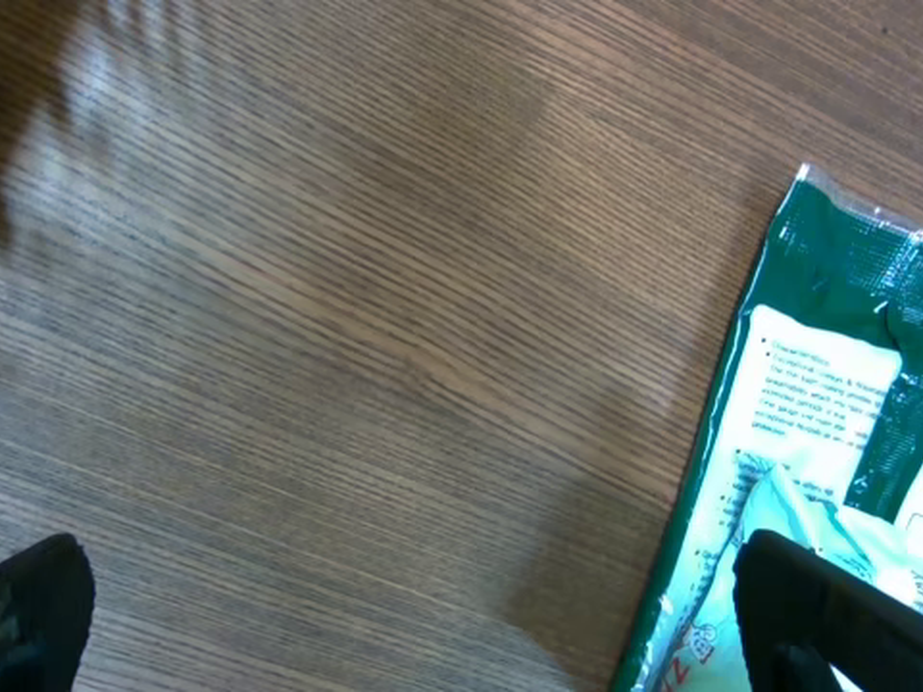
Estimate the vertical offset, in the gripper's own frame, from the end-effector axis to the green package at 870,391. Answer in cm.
2.9 down
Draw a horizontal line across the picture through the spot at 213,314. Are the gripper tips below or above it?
below
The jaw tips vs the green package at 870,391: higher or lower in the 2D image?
lower
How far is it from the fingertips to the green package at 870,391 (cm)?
18.4
